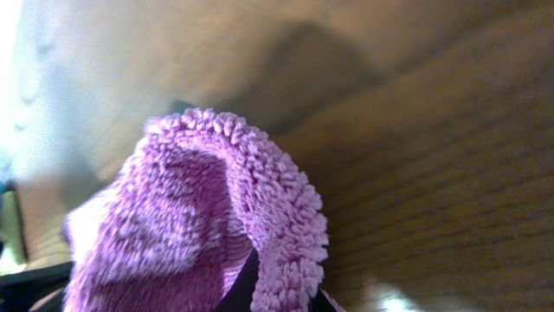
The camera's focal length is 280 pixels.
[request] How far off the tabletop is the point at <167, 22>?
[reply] 0mm
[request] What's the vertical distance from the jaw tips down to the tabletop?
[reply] 18mm
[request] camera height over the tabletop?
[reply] 88mm
